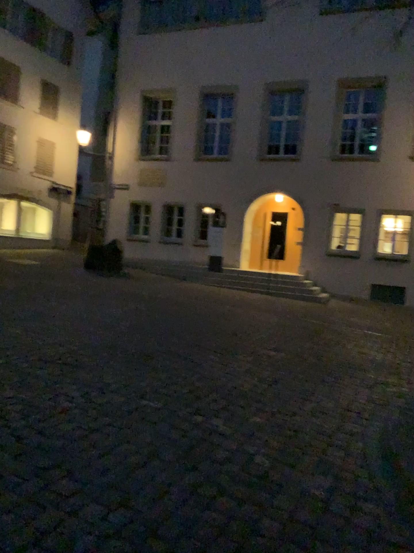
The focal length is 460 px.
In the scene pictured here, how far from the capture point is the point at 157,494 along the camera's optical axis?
2.32 meters

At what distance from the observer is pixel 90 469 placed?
251cm

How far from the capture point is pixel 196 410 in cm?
360

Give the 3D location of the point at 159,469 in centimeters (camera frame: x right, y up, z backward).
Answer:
(-26, -112, -259)

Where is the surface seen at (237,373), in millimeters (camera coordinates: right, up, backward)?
(322, -1072, -4762)

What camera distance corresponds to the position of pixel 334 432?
345 centimetres

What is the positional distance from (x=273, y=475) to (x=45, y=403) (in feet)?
5.66

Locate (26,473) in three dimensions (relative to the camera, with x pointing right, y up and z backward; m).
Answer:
(-0.94, -1.06, -2.40)

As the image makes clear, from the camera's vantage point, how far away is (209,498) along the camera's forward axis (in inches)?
92.4

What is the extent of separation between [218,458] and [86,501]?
90 cm

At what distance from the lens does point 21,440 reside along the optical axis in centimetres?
275

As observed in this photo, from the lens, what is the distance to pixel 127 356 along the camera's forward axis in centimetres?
488

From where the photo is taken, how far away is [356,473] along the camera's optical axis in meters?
2.78

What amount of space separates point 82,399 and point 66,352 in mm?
1328

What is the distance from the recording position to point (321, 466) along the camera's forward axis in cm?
283
